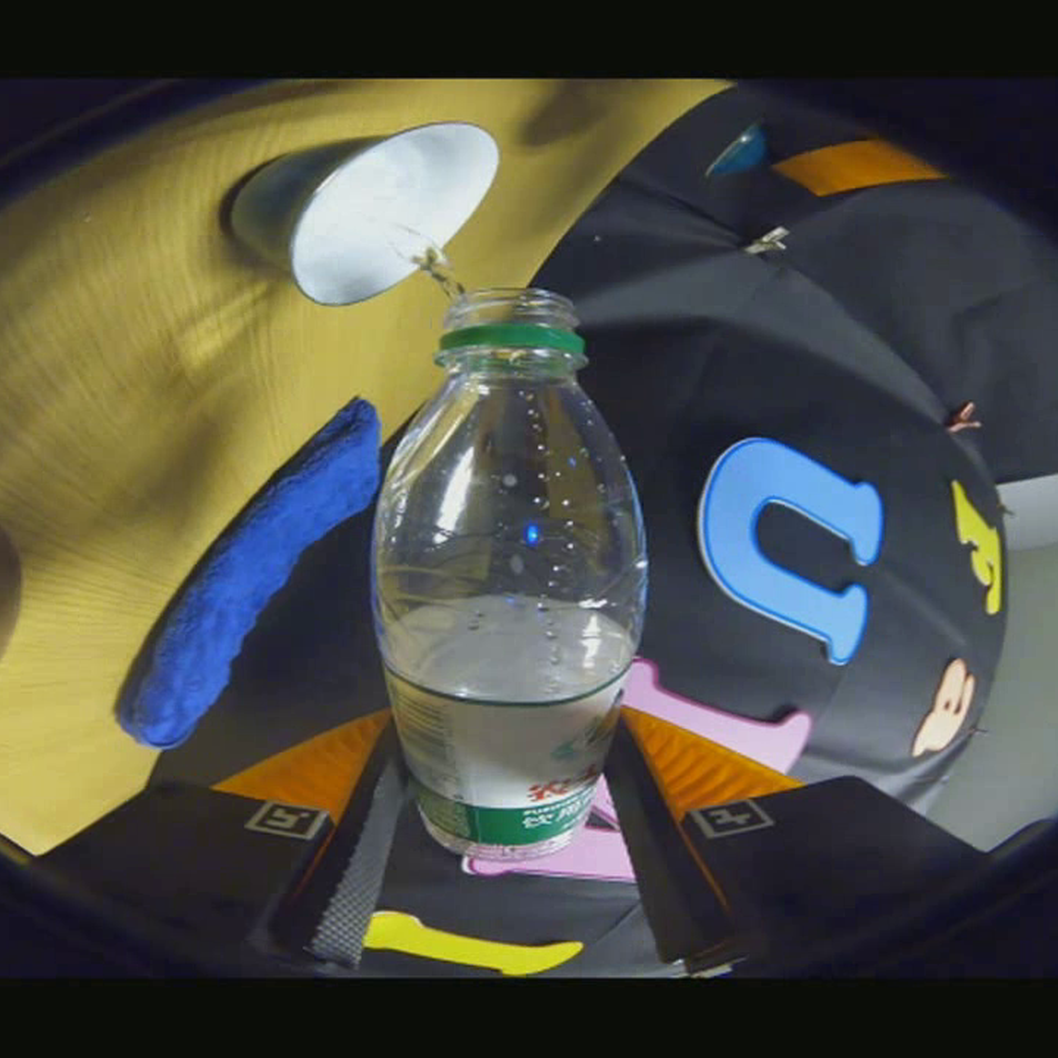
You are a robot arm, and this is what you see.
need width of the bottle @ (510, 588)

6 centimeters

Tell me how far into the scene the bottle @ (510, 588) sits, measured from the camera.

9 centimeters

